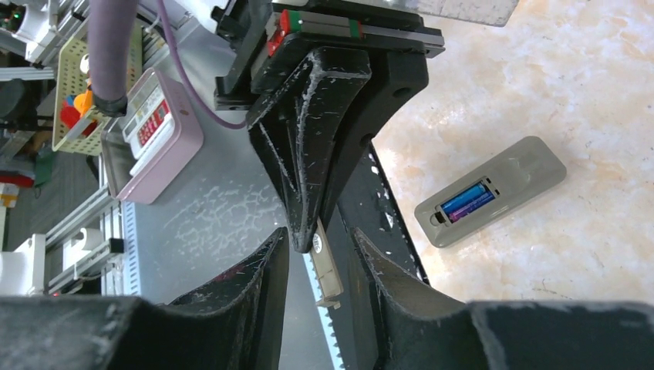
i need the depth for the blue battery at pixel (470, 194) 311 mm
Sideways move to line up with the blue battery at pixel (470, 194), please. right by 139 mm
